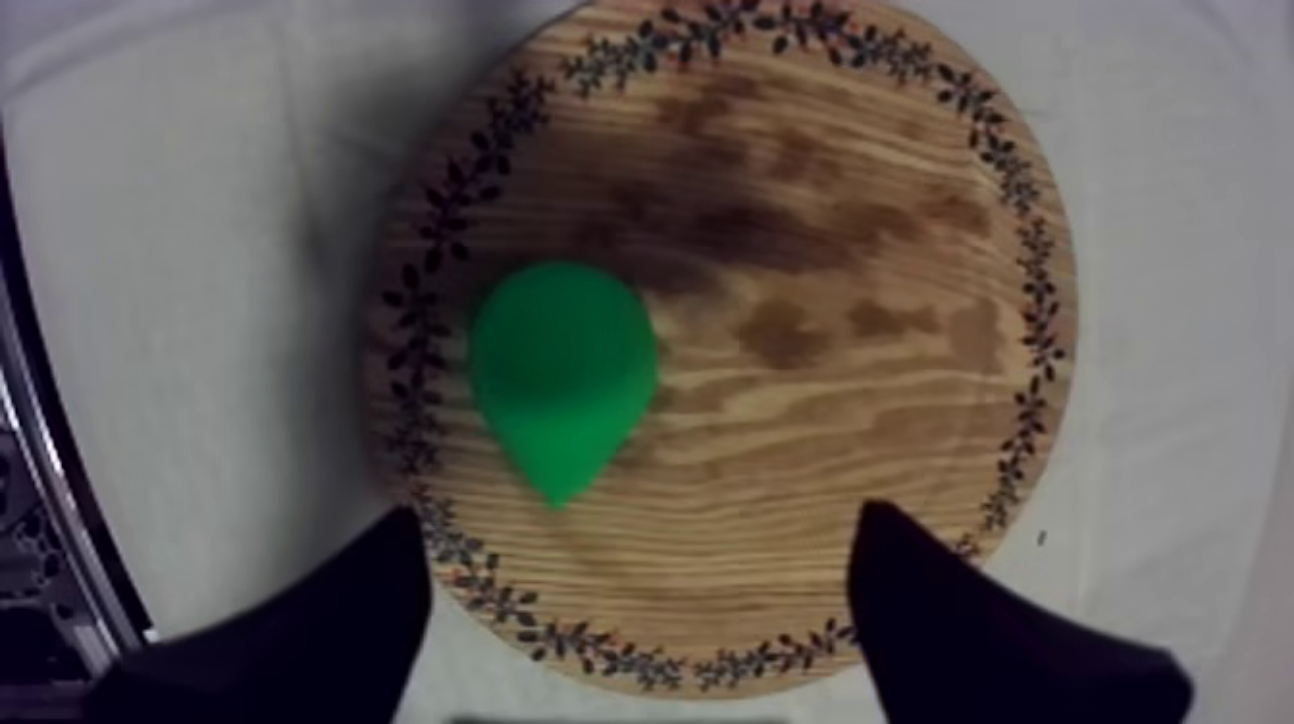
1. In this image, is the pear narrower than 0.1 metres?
yes
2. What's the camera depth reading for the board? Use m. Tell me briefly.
0.292 metres from the camera.
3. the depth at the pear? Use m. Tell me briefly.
About 0.220 metres.
